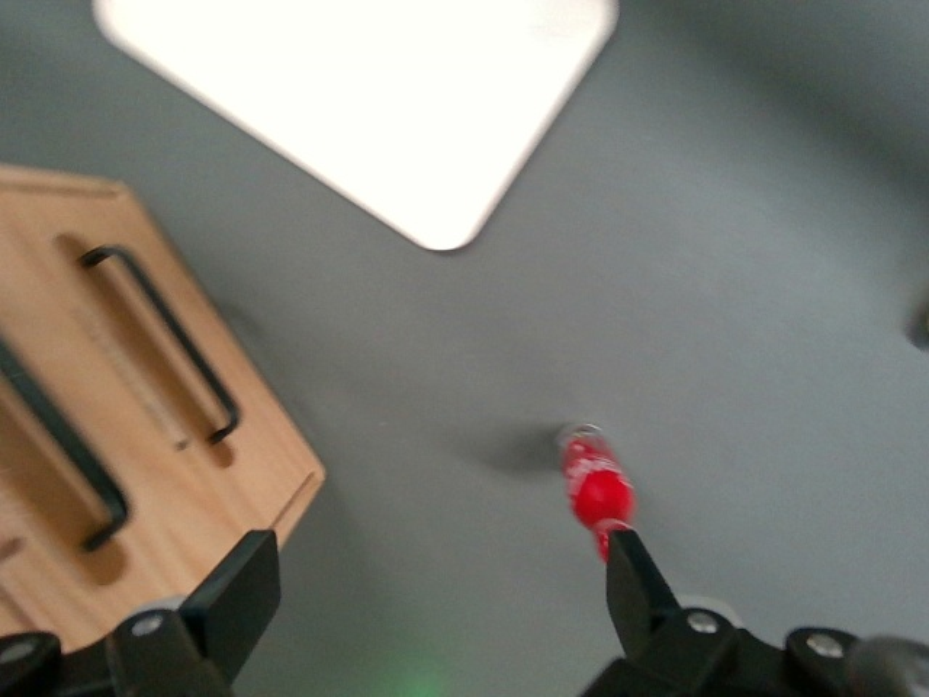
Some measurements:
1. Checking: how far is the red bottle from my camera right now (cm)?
44.6 centimetres
